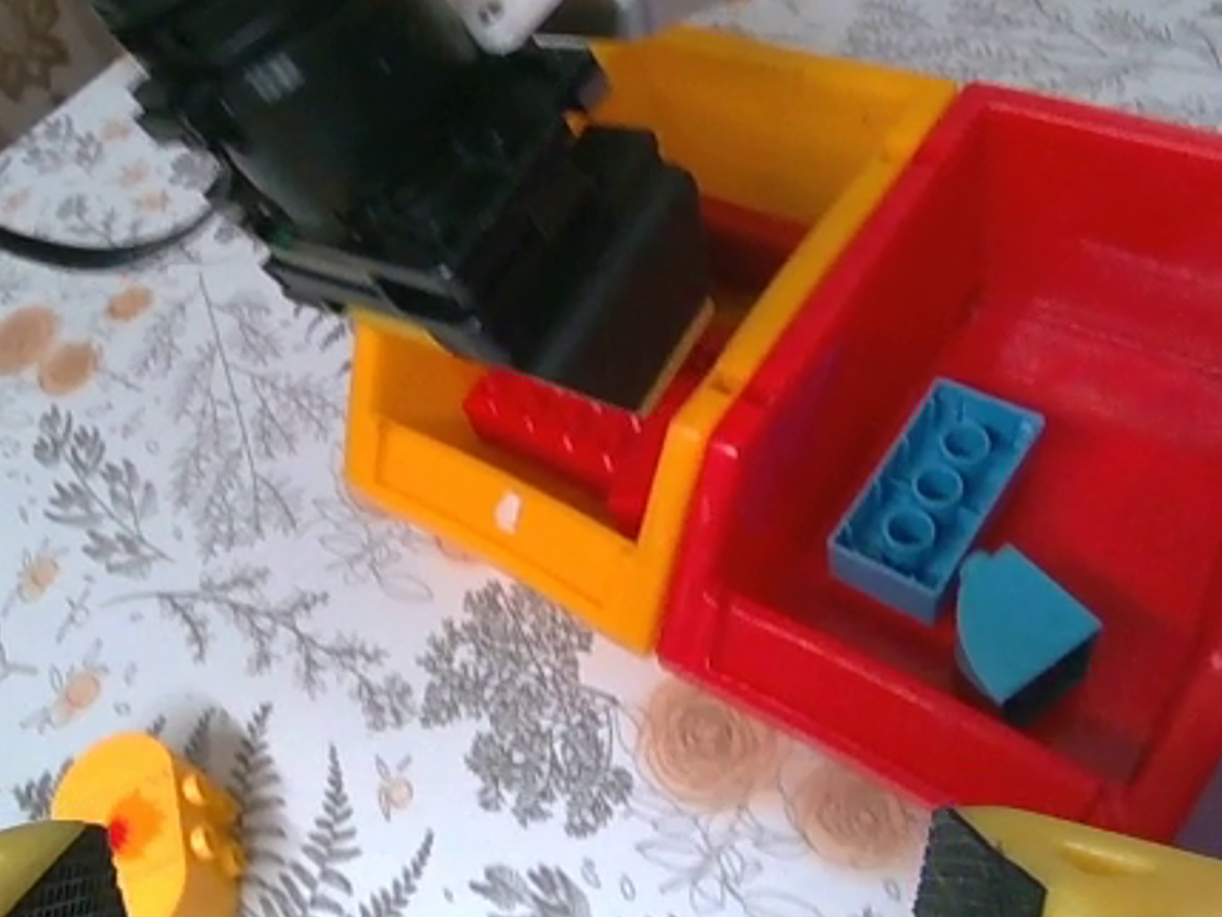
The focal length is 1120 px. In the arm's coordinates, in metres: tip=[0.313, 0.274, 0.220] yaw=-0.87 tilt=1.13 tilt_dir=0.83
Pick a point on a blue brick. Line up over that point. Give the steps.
Blue brick: at (930, 496)
Where the gripper would land: below the image
Error right in the image ≈ 0.071 m
Error up in the image ≈ 0.149 m
Image right, in the arm's axes = (cos(yaw), sin(yaw)) = (cos(-0.87), sin(-0.87)) = (0.645, -0.764)
Image up, in the arm's axes = (-sin(yaw), cos(yaw)) = (0.764, 0.645)
Move = error right × image right + error up × image up = 0.071 × (0.645, -0.764) + 0.149 × (0.764, 0.645) = (0.160, 0.042) m
Goal = tip + move = (0.313, 0.274) + (0.160, 0.042) = (0.473, 0.316) m
Length of the move = √(0.160² + 0.042²) = 0.165 m
Already lined up (within 0.02 m)? 0.165 ≥ 0.02, so no
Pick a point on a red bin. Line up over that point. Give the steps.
Red bin: at (870, 687)
Where the gripper would land: below the image
Error right in the image ≈ 0.042 m
Error up in the image ≈ 0.085 m
Image right, in the arm's axes = (cos(yaw), sin(yaw)) = (cos(-0.87), sin(-0.87)) = (0.645, -0.764)
Image up, in the arm's axes = (-sin(yaw), cos(yaw)) = (0.764, 0.645)
Move = error right × image right + error up × image up = 0.042 × (0.645, -0.764) + 0.085 × (0.764, 0.645) = (0.092, 0.023) m
Goal = tip + move = (0.313, 0.274) + (0.092, 0.023) = (0.405, 0.297) m
Length of the move = √(0.092² + 0.023²) = 0.095 m
Already lined up (within 0.02 m)? 0.095 ≥ 0.02, so no
